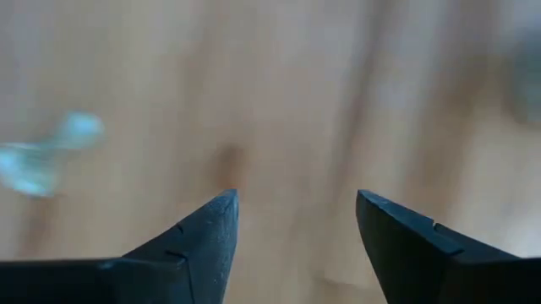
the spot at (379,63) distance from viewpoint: 0.174 meters
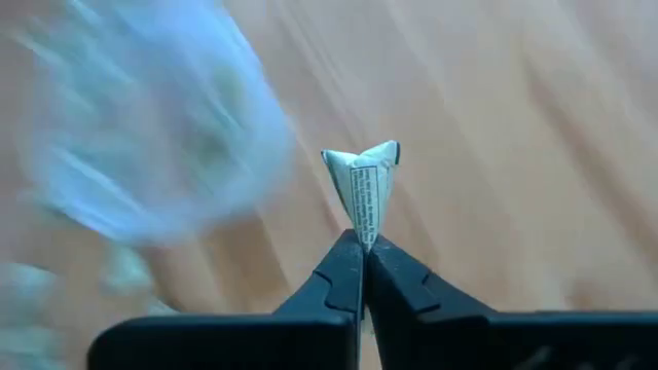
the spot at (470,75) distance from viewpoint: 0.207 meters
